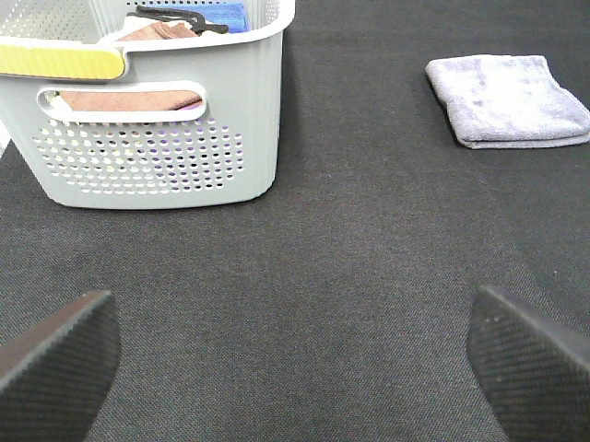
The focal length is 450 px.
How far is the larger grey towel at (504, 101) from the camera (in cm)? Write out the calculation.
Physical size ≈ 15.5 cm
Edges: (442, 101), (579, 101)
Size in the image = 579 - 442 = 137 px
Depth = focal length × physical size / size in the image = 450 × 15.5 / 137 = 50.9 cm
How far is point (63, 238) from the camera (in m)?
0.412
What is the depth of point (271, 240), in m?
0.415
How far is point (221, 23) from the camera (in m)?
0.557
